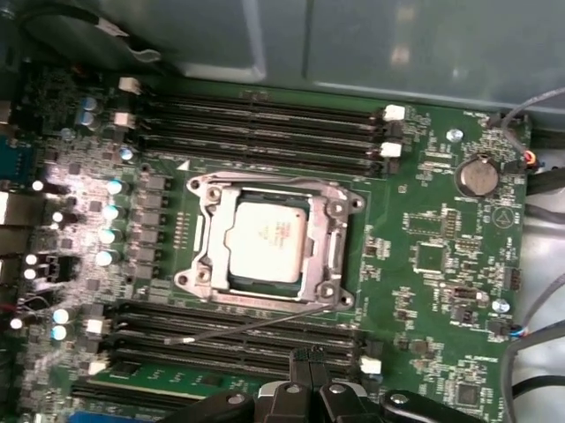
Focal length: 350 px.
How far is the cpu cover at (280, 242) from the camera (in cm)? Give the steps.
Actual span ≈ 8.3 cm
Endpoints: (197, 232), (343, 250)
Span in the image = √((343 − 197)² + (250 − 232)²) = 147 px
Depth = focal length × actual span / span in the image = 350 × 8.3 / 147 = 19.8 cm
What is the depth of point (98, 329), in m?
0.184
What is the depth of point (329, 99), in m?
0.204
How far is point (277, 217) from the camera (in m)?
0.195
